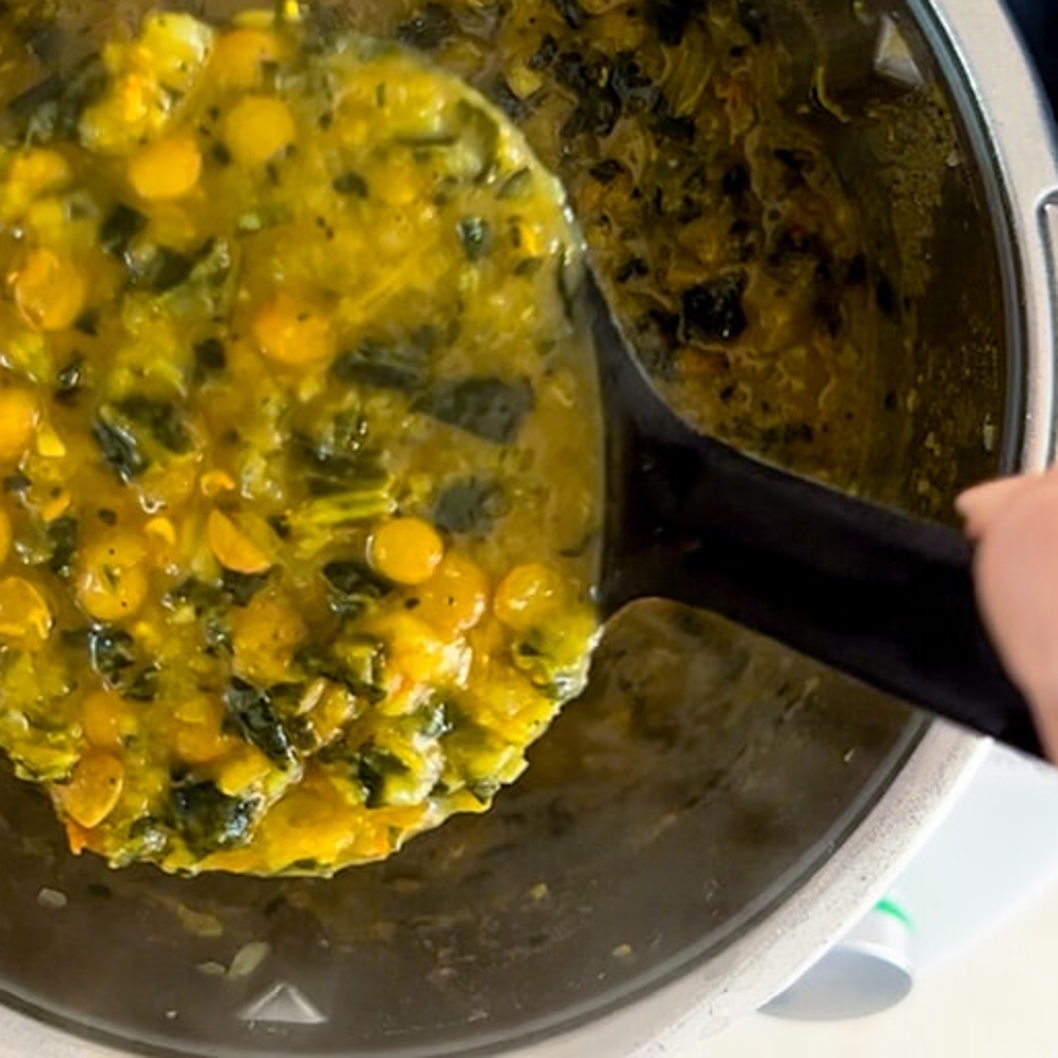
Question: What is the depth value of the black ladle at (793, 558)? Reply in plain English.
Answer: Its depth is about 29.0 centimeters.

